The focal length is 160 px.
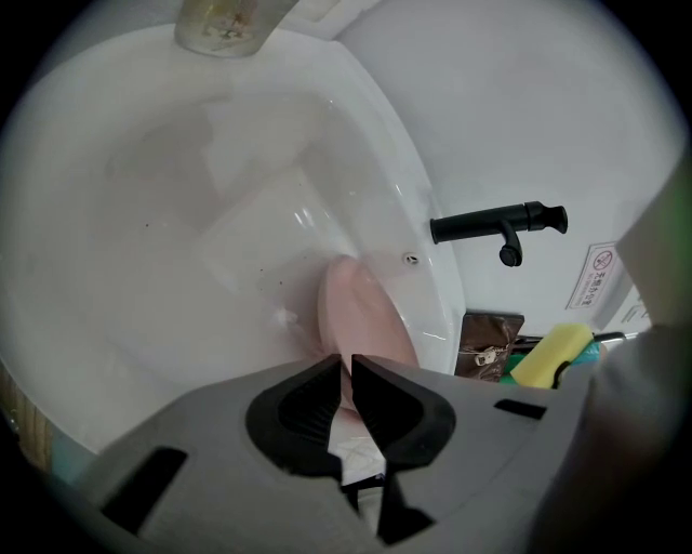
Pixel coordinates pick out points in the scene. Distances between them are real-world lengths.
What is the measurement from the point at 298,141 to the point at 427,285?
30.8 centimetres

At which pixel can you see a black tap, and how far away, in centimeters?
(491, 224), 19.0 centimeters

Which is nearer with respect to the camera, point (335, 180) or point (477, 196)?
point (335, 180)

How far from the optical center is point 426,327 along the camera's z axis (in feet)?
1.21

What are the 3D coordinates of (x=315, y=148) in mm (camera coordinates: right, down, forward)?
(-40, -163, 178)

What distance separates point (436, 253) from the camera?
0.27 m

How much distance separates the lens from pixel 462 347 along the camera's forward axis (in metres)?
0.46

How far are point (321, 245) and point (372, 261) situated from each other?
0.11 m

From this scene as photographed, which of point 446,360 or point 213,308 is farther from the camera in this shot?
point 446,360

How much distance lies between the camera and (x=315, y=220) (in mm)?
227

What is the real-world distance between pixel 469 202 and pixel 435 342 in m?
0.33

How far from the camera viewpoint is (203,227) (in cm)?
12.9

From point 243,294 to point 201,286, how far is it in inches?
1.72

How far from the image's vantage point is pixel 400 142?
0.643ft

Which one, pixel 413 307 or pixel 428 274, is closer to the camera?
pixel 428 274

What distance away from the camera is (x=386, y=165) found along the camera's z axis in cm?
17.7

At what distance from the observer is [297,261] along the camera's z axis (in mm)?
207

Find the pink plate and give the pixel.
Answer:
(362, 320)

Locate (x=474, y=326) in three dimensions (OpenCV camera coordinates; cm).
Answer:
(43.1, 17.3, 45.5)
